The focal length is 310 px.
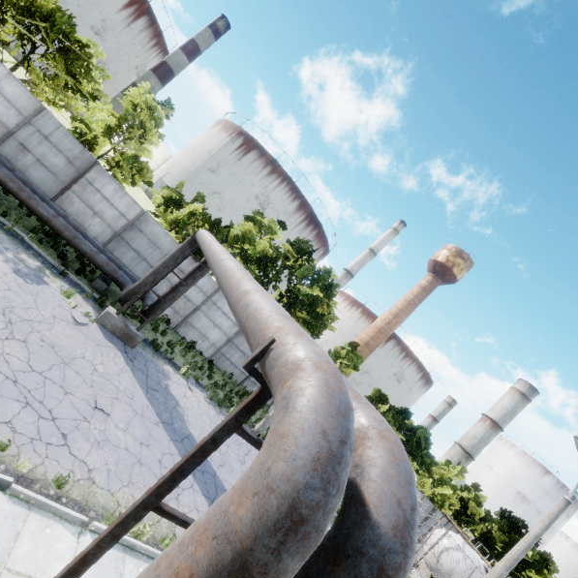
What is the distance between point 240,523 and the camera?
1.70 metres

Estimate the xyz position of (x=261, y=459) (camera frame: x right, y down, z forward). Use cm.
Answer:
(-17, 104, 190)

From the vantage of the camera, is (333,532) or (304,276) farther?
(304,276)

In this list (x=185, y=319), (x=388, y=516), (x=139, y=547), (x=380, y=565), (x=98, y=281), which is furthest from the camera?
(x=185, y=319)

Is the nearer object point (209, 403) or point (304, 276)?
point (209, 403)

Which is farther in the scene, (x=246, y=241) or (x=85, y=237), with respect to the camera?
(x=246, y=241)

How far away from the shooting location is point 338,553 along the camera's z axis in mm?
2239

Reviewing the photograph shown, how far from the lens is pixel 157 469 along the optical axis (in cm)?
842

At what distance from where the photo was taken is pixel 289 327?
2.96 meters

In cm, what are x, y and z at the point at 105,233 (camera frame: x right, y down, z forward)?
(-934, -280, 1550)

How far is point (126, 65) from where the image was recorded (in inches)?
3026

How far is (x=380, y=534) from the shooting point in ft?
7.28

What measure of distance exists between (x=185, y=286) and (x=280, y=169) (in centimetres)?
7339

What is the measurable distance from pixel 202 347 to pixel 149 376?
713cm

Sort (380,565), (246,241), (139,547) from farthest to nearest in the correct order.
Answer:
1. (246,241)
2. (139,547)
3. (380,565)

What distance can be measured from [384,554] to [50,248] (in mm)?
15588

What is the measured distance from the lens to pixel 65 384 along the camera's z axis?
7888 millimetres

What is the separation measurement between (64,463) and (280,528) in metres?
6.89

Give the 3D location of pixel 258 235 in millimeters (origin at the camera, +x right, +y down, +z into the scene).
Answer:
(-2616, -4606, 26745)

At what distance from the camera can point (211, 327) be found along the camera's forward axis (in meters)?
18.8

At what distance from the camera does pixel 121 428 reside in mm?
8427

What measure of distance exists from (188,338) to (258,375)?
16.9 meters

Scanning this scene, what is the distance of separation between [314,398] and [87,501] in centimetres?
676
